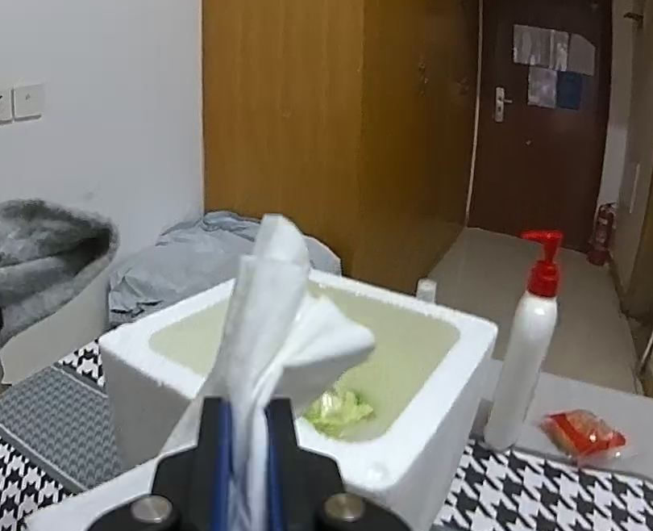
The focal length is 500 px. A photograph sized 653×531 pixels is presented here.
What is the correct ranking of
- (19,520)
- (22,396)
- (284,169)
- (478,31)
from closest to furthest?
(19,520) → (22,396) → (284,169) → (478,31)

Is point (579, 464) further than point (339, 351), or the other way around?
point (579, 464)

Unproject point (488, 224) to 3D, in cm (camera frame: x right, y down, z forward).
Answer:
(131.1, -33.0, 383.7)

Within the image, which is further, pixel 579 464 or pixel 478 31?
pixel 478 31

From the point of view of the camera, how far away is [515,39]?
10.799ft

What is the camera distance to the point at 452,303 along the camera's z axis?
2.533m

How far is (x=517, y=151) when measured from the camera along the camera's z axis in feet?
11.688

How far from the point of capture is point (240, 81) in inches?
61.13

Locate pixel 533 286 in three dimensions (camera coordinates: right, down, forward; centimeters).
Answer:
(17.5, 1.6, 39.1)

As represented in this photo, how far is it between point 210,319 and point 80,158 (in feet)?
3.698

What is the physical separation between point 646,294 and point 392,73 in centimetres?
196.7

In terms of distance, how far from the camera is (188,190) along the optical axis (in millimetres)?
1668

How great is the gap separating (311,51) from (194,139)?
0.522 metres

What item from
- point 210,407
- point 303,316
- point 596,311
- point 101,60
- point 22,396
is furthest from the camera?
point 596,311

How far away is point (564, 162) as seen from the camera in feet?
11.240

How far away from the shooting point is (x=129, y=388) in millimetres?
238

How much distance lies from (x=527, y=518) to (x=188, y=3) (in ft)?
5.448

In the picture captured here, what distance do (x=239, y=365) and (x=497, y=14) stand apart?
3957 millimetres

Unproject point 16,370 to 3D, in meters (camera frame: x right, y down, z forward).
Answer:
(-0.831, 0.285, 1.127)

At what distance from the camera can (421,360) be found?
32.0cm

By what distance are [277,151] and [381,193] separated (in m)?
0.404

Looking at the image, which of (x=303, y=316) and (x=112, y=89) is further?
(x=112, y=89)

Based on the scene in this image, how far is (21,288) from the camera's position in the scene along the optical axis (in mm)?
171
